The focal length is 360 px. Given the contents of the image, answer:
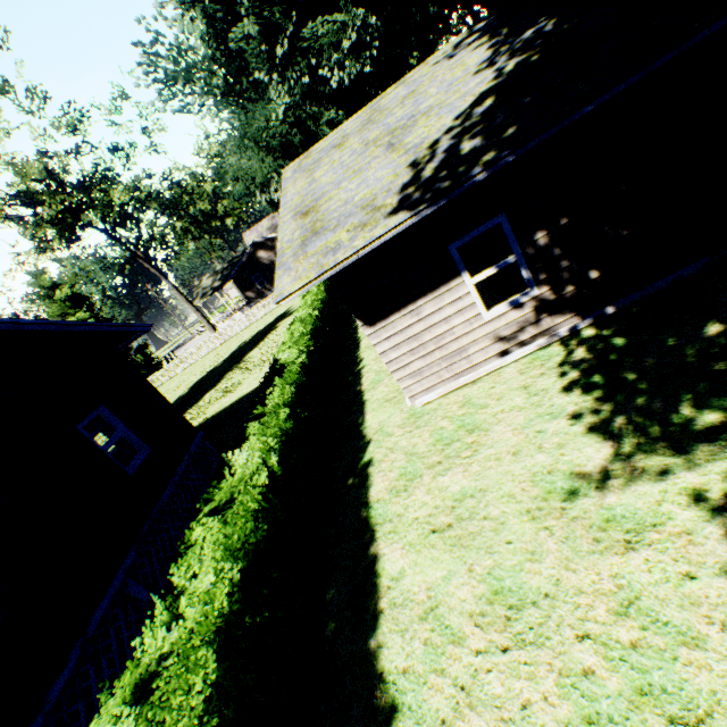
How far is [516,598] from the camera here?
386 centimetres

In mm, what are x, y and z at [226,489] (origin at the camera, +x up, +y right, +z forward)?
(-1965, -2143, 5691)

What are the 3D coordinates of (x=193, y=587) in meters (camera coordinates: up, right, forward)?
(-2.61, -1.97, 4.22)

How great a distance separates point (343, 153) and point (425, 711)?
9.47 m

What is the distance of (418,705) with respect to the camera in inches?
141

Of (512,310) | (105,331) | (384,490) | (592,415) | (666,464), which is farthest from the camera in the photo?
(105,331)

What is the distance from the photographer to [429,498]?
5.61 meters

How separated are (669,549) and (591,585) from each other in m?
0.80

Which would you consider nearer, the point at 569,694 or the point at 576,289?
the point at 569,694

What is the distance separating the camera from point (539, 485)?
476 centimetres

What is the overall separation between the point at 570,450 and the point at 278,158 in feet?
161

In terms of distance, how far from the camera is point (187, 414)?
1980cm

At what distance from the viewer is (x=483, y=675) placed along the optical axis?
3.49 metres

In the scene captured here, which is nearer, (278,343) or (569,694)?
(569,694)

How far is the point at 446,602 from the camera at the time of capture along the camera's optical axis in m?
4.21

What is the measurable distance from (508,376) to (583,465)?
8.30 ft

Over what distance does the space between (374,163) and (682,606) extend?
7.37 m

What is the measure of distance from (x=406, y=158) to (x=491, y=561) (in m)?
6.15

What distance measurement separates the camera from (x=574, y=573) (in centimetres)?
375

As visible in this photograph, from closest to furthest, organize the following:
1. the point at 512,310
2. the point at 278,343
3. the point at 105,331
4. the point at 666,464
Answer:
the point at 666,464, the point at 512,310, the point at 105,331, the point at 278,343

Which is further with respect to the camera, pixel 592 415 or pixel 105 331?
pixel 105 331

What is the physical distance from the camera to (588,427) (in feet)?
16.5

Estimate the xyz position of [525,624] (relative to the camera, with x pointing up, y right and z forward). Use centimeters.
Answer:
(-260, 162, 363)
